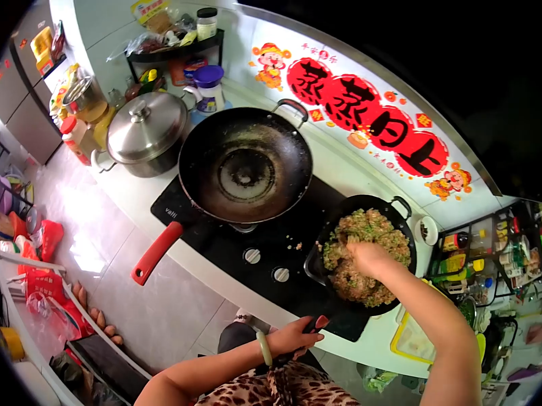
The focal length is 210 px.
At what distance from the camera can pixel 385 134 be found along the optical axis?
533mm

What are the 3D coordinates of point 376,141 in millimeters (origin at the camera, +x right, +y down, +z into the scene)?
(329, -196, 574)

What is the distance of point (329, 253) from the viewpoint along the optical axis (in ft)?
1.572

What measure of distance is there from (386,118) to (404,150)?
4.80 inches

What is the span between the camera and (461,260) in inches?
18.57

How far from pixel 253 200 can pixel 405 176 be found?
52.0 centimetres

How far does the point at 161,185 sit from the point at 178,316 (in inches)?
40.34

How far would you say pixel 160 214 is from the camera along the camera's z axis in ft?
1.753

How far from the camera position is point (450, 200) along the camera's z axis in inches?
24.59

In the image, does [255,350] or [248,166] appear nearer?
[255,350]

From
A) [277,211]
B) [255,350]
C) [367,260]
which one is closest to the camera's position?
[255,350]

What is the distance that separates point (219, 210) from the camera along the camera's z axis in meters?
0.498

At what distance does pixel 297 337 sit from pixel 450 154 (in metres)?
0.627

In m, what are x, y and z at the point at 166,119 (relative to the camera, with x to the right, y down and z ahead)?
(-0.275, -0.214, 0.462)

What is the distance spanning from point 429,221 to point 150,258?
91.6cm

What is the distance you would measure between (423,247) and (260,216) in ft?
2.216

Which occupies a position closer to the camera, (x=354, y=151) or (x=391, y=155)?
(x=391, y=155)

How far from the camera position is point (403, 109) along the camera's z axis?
43.1 cm

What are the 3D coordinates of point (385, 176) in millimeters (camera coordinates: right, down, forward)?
(411, -95, 661)

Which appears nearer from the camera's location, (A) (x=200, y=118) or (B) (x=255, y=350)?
(B) (x=255, y=350)

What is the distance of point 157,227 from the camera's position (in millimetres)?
533

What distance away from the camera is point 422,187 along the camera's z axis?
23.12 inches

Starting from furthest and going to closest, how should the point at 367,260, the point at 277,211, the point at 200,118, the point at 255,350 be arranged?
the point at 200,118 > the point at 277,211 > the point at 367,260 > the point at 255,350
